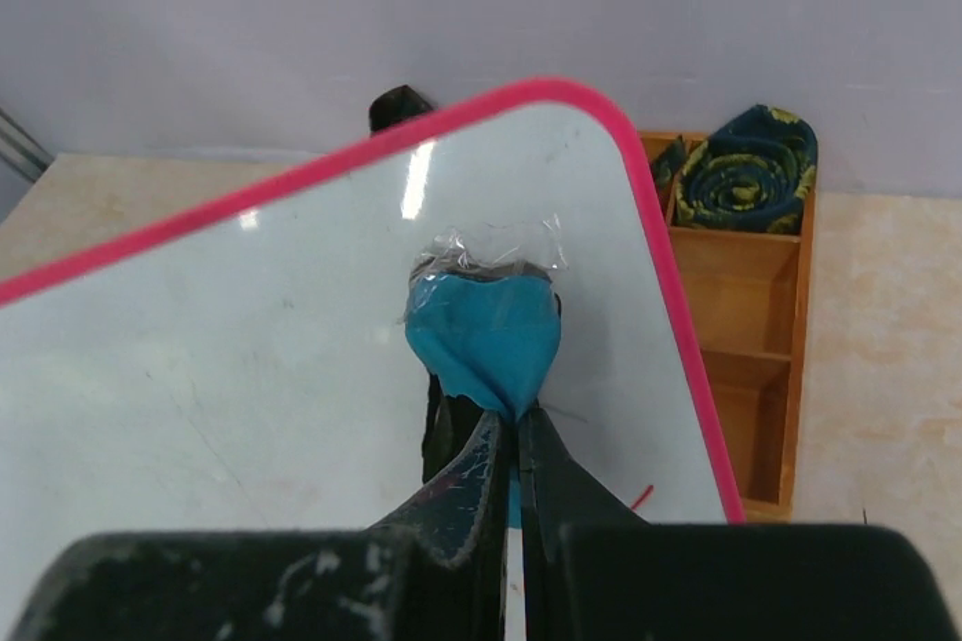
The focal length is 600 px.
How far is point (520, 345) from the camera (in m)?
0.13
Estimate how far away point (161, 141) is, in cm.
61.4
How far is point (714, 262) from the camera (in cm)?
40.2
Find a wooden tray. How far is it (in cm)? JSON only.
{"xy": [753, 359], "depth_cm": 33.8}
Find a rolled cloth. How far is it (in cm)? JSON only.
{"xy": [744, 166], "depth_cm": 41.3}
